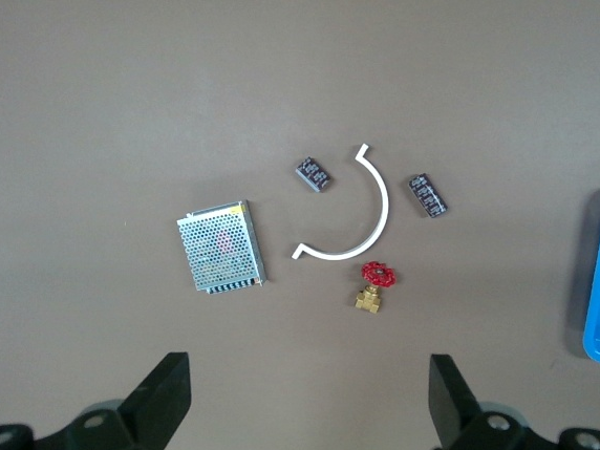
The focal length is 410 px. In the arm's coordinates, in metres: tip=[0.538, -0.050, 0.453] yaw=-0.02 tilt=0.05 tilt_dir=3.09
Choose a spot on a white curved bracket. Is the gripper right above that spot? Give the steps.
White curved bracket: at (354, 252)
Going straight down, the gripper lands at: (342, 237)
Offset right in the image ≈ 0.017 m
Offset up in the image ≈ -0.022 m
Image right, in the arm's axes = (cos(yaw), sin(yaw)) = (cos(-0.02), sin(-0.02)) = (1.000, -0.020)
Image up, in the arm's axes = (-sin(yaw), cos(yaw)) = (0.020, 1.000)
Move = offset right · image right + offset up · image up = 0.017 · (1.000, -0.020) + (-0.022) · (0.020, 1.000) = (0.017, -0.022) m
New position = tip + move = (0.538, -0.050) + (0.017, -0.022) = (0.555, -0.072) m
Length of the move = √(0.017² + (-0.022)²) = 0.028 m
Lined up (within 0.02 m)? 0.028 ≥ 0.02, so no
